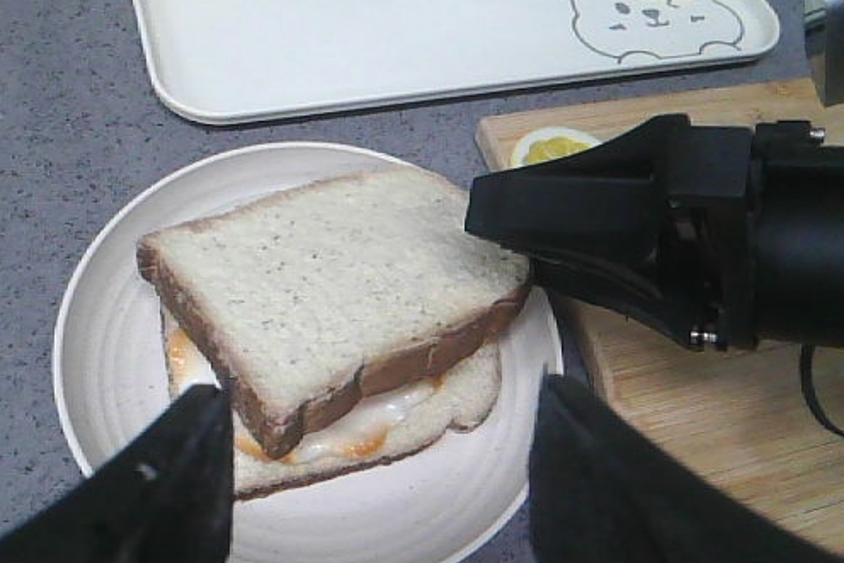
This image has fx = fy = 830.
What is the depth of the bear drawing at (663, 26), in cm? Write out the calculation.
Real size ≈ 10.3 cm
Edges: (570, 0), (736, 47)
Apparent size = √((736 − 570)² + (47 − 0)²) = 173 px
Distance from the camera = focal length × real size / apparent size = 830 × 10.3 / 173 = 49.4 cm
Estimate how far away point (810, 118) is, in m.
0.461
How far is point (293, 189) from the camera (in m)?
0.356
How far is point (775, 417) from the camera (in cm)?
35.1
